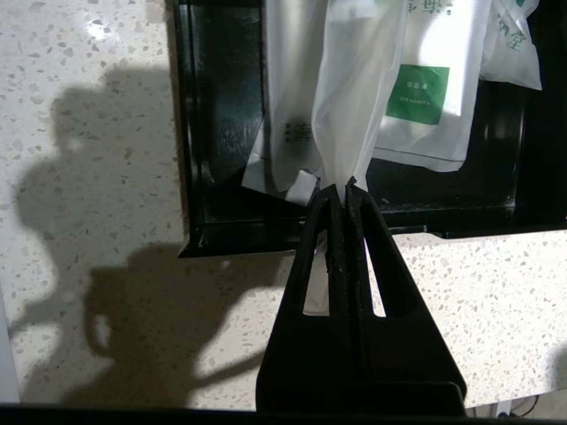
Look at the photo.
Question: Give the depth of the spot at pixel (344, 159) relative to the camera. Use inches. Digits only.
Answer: 5.5

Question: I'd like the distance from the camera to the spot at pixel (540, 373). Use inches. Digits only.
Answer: 10.8

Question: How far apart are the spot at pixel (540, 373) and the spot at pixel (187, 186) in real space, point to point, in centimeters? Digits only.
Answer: 28.7

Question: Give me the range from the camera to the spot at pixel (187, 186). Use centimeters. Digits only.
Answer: 20.8

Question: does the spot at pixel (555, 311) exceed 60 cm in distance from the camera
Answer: no

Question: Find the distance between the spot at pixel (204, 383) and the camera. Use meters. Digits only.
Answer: 0.241

